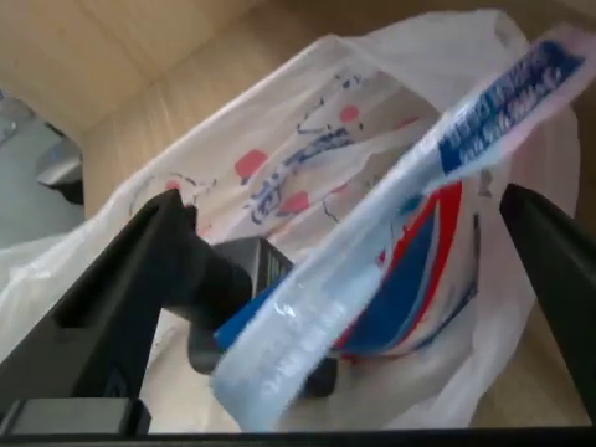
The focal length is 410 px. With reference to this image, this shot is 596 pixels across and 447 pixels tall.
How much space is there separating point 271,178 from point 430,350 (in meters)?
0.145

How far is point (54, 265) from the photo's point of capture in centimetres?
27.0

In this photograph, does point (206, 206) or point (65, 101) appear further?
point (65, 101)

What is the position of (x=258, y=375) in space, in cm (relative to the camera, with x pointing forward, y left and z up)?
(13.3, 1.3, -5.0)

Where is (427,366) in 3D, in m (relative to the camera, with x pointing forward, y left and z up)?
(0.213, -0.069, -0.076)

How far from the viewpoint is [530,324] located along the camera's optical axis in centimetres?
20.7

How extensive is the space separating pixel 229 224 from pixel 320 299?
158mm

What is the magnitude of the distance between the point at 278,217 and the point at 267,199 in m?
0.015

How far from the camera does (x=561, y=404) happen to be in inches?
7.28

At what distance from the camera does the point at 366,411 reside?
21.7cm

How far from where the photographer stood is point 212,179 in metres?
0.275

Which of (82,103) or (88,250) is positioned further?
(82,103)

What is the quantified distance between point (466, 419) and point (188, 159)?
217 mm

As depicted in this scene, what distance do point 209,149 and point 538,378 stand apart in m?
0.225

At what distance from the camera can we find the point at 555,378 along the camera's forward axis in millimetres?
191

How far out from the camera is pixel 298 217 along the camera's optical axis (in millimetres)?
273

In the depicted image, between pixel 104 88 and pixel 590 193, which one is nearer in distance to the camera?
pixel 590 193

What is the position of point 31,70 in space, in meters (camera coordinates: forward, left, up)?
(0.468, 0.306, 0.176)

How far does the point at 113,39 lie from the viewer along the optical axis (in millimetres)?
473

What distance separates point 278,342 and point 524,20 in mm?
309

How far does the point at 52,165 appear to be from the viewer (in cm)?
154.2
